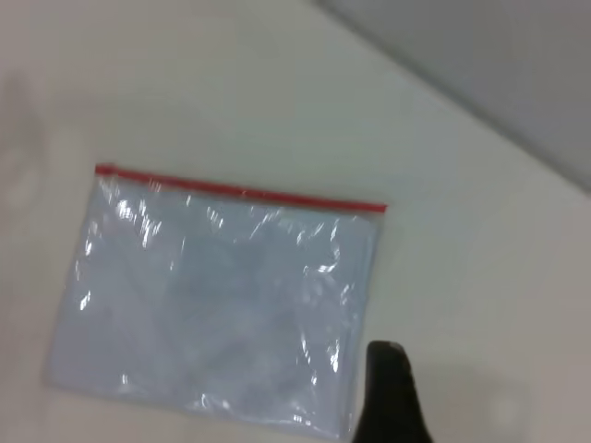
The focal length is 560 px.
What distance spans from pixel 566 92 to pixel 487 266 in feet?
0.59

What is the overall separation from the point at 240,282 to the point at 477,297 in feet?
0.80

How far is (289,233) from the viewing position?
60.2 cm

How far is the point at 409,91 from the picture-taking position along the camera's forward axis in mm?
632

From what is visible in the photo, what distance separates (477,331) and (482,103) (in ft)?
0.79

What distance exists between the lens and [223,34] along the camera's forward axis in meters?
0.67

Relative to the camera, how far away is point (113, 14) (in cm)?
69.5

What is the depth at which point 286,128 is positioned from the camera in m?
0.63

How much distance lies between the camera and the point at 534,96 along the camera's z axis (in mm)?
537

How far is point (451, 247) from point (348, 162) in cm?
14.2

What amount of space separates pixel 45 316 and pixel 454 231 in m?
0.44

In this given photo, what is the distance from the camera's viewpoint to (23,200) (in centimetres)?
64.2

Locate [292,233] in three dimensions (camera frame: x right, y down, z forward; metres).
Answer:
(0.002, 0.008, 0.602)

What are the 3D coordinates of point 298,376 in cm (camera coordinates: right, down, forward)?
(0.8, 15.1, 56.5)

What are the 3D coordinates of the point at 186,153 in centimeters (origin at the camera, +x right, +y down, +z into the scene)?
(-11.7, -8.3, 63.7)

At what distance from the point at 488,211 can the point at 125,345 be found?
40.3 centimetres

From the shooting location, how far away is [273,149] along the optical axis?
2.064 ft

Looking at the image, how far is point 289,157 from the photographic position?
0.62 metres

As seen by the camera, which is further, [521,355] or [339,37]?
[339,37]
